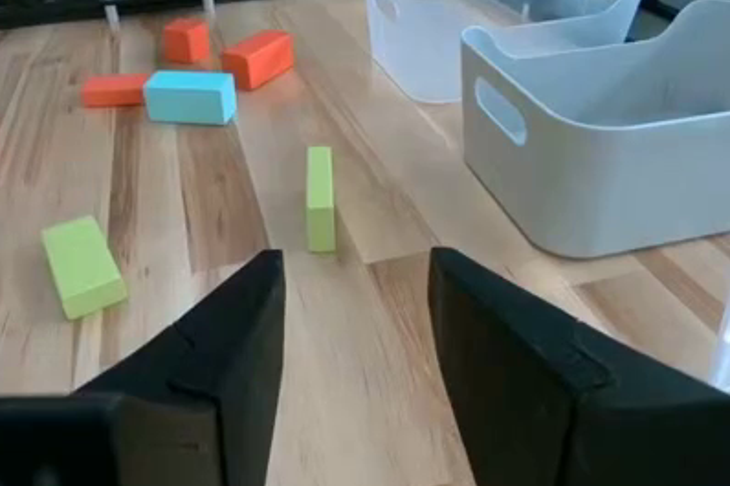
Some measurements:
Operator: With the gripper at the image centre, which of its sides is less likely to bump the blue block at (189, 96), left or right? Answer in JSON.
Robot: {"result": "right"}
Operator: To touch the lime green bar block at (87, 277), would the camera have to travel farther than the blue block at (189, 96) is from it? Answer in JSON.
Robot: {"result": "no"}
